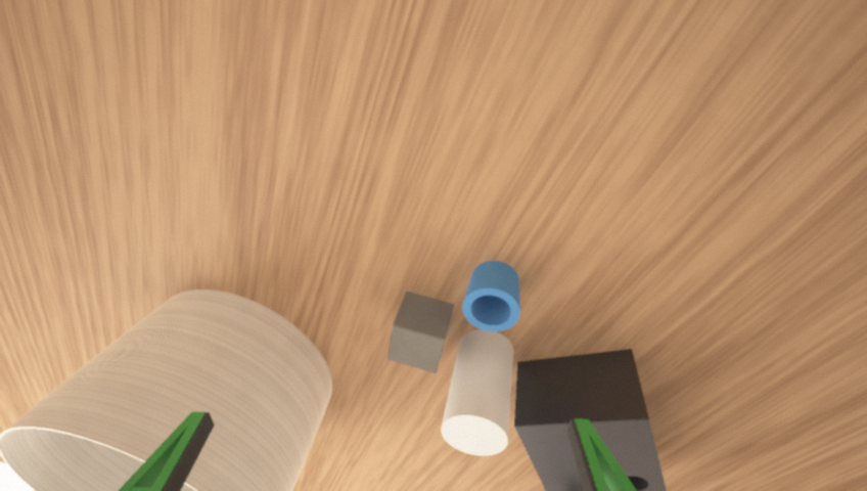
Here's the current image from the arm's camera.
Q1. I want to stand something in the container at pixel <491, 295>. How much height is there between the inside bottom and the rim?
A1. 2.3 centimetres.

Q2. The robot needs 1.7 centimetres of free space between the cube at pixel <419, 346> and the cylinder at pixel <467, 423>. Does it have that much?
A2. Nope.

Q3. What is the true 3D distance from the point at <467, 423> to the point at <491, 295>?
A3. 7.1 centimetres.

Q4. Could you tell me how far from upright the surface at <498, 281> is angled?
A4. 3°.

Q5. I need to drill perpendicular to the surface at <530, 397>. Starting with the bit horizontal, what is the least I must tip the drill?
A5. 0°.

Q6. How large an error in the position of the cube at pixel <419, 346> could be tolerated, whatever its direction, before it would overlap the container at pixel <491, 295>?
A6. 1.8 centimetres.

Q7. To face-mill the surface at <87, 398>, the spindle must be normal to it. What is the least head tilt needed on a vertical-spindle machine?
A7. 88°.

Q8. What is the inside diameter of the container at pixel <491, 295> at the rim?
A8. 2.2 centimetres.

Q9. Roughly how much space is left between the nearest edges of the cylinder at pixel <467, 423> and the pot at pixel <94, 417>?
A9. 10.7 centimetres.

